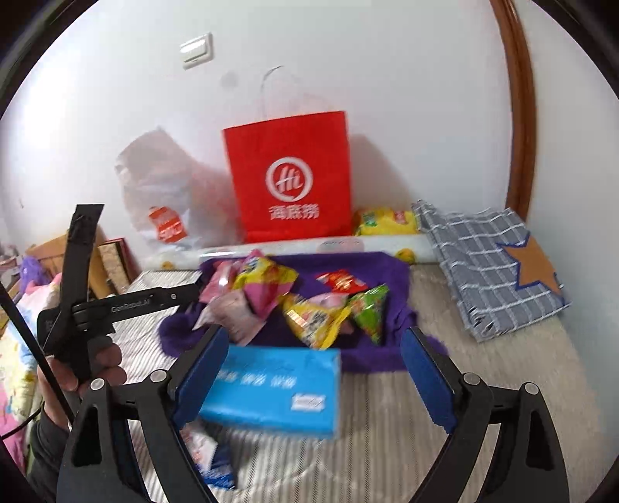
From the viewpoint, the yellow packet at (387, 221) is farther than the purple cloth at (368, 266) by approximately 0.08 metres.
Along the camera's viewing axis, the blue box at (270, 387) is 0.19 metres out.
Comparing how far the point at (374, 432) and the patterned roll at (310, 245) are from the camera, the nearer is the point at (374, 432).
